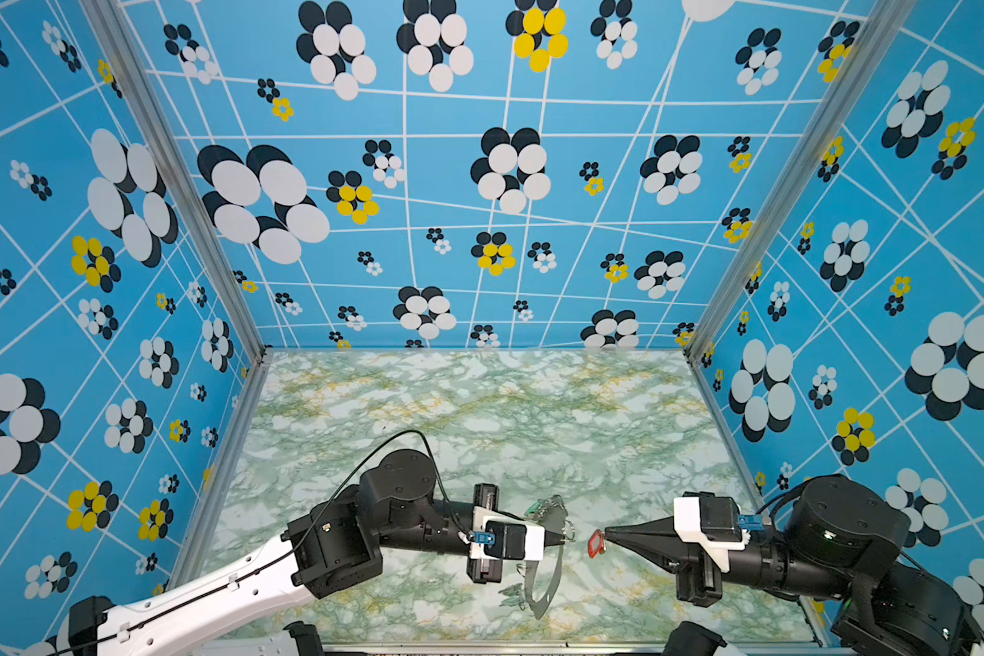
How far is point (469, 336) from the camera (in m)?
1.238
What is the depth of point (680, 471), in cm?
99.2
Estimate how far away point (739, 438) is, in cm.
107.5
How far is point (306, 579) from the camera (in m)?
0.429
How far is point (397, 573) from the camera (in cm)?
86.2
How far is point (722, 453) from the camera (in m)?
1.028
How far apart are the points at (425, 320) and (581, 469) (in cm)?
53.9
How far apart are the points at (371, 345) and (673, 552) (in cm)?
97.3
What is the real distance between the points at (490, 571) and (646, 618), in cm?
51.2
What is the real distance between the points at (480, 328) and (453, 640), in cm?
74.1
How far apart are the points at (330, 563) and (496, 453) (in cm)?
63.0
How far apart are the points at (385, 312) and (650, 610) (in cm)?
87.2
